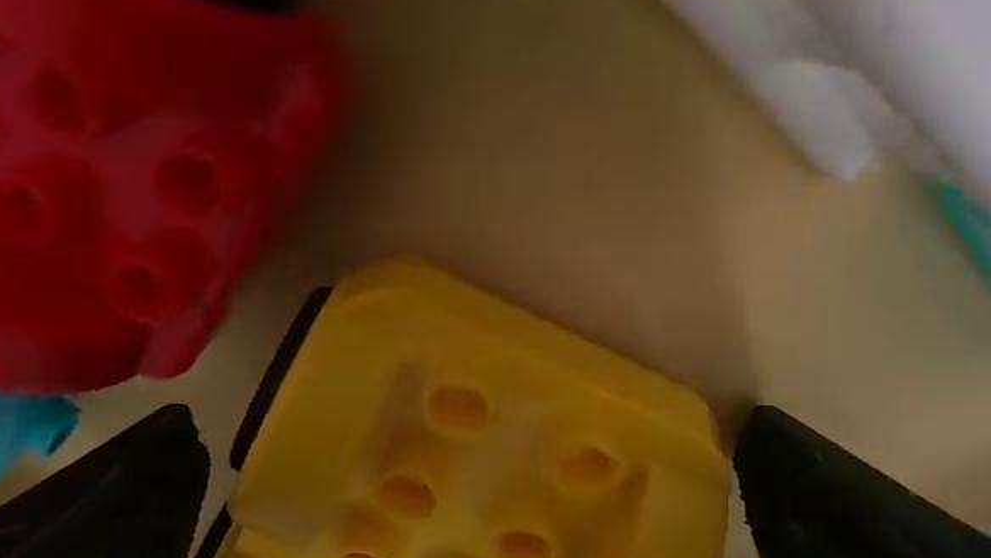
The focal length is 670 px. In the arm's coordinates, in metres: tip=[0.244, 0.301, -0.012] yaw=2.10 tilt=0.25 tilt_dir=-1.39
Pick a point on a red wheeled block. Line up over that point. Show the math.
Red wheeled block: at (77, 165)
Spot straight below the gripper: (465, 443)
Gap right in the image ≈ -0.045 m
Gap up in the image ≈ 0.042 m
Image right, in the arm's axes = (cos(yaw), sin(yaw)) = (cos(2.10), sin(2.10)) = (-0.505, 0.863)
Image up, in the arm's axes = (-sin(yaw), cos(yaw)) = (-0.863, -0.505)
Move = gap right × image right + gap up × image up = -0.045 × (-0.505, 0.863) + 0.042 × (-0.863, -0.505) = (-0.014, -0.060) m
Goal = tip + move = (0.244, 0.301) + (-0.014, -0.060) = (0.230, 0.241) m
Length of the move = √((-0.014)² + (-0.060)²) = 0.062 m
Already lined up (within 0.02 m)? 0.062 ≥ 0.02, so no
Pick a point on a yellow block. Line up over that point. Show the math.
Yellow block: at (465, 409)
Spot straight below the gripper: (465, 443)
Gap right in the image ≈ 0.003 m
Gap up in the image ≈ 0.012 m
Image right, in the arm's axes = (cos(yaw), sin(yaw)) = (cos(2.10), sin(2.10)) = (-0.505, 0.863)
Image up, in the arm's axes = (-sin(yaw), cos(yaw)) = (-0.863, -0.505)
Move = gap right × image right + gap up × image up = 0.003 × (-0.505, 0.863) + 0.012 × (-0.863, -0.505) = (-0.012, -0.003) m
Goal = tip + move = (0.244, 0.301) + (-0.012, -0.003) = (0.232, 0.298) m
Length of the move = √((-0.012)² + (-0.003)²) = 0.012 m
Already lined up (within 0.02 m)? 0.012 < 0.02, so yes
